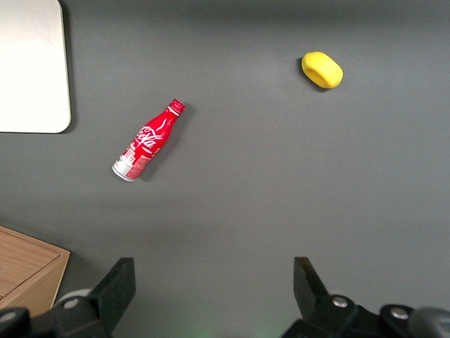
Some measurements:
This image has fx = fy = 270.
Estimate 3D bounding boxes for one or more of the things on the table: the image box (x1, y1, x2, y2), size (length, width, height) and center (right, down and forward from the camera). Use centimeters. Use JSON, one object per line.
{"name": "yellow lemon", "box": [302, 51, 343, 89], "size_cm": [8.0, 4.7, 5.3], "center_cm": [18.2, -18.9, 52.0]}
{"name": "red coca-cola bottle", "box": [112, 99, 185, 182], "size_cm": [18.4, 5.1, 5.4], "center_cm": [-14.5, -5.8, 54.2]}

